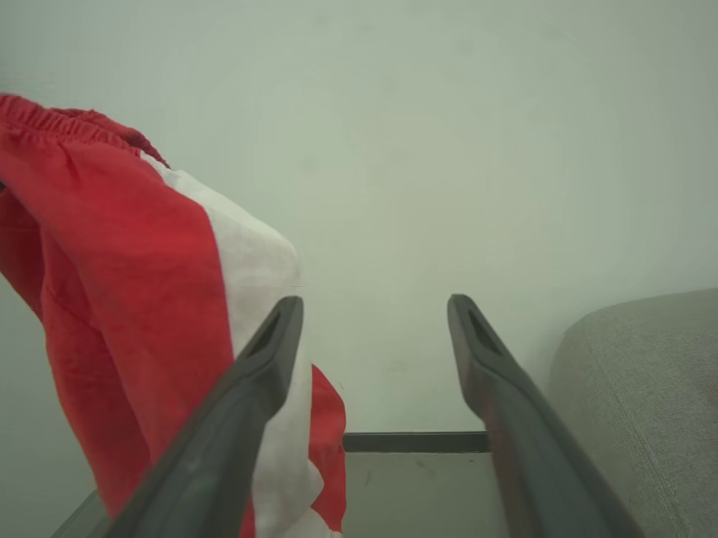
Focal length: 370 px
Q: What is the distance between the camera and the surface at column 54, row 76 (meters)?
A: 0.635
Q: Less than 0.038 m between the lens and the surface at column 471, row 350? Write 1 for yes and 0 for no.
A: 0
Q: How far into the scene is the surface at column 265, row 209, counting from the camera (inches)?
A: 24.5
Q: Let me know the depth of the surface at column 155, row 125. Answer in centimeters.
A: 62.3
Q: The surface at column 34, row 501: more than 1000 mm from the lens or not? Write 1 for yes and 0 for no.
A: 0
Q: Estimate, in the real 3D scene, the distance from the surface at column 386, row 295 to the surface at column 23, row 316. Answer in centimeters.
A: 67.7
